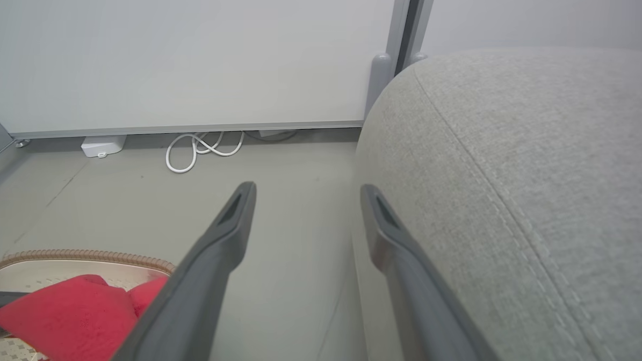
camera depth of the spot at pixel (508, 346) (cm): 10.7
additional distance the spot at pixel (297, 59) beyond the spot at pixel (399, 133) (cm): 32.5
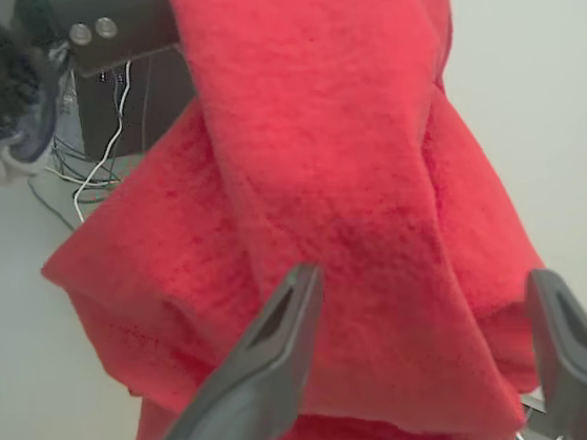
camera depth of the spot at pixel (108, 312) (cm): 15.7
